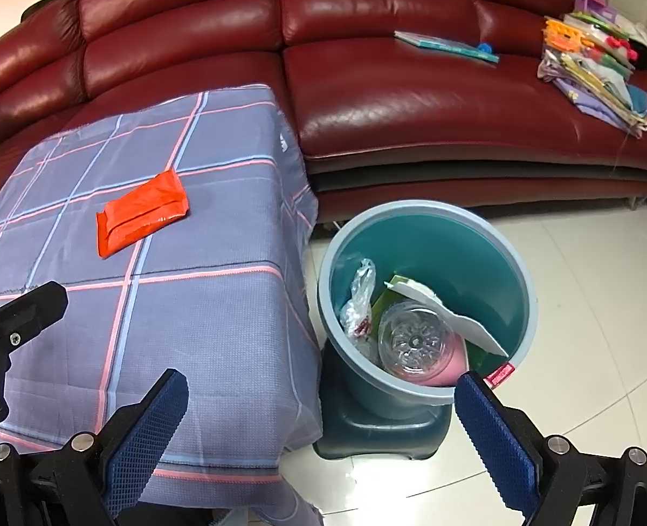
In this image, the depth of the spot at 512,497 is roughly 6 cm.
Relative to the camera, the spot at 550,217 sits at a depth of 95 cm.
The actual distance between the spot at 512,519 and the spot at 550,217 is close to 94 cm.
Of the spot at 518,325 and the spot at 512,519, nearest the camera position is the spot at 518,325.
Looking through the camera, the spot at 311,245 is about 89 cm away.
From the viewpoint of this photo, the spot at 365,404 is 47 cm away.
